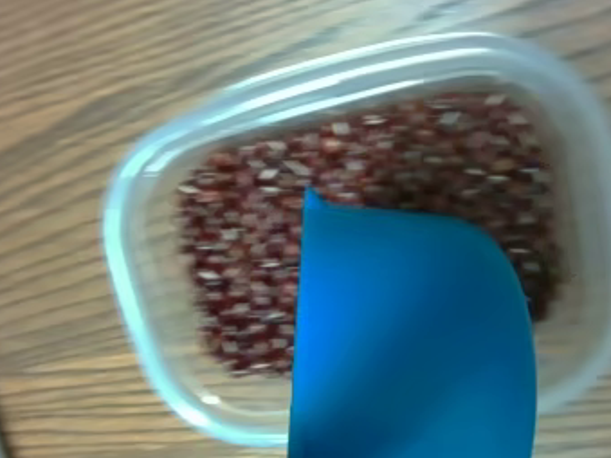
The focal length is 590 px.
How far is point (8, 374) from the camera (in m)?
0.32
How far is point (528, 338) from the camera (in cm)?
11.0
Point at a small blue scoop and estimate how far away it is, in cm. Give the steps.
Location: (413, 372)
Edges: (294, 376), (534, 391)
Span in the image = √((534 − 294)² + (391 − 376)²) = 240 px
Real span ≈ 4.4 cm
Depth = focal length × real span ÷ span in the image = 590 × 4.4 ÷ 240 = 10.8 cm
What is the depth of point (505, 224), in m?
0.20
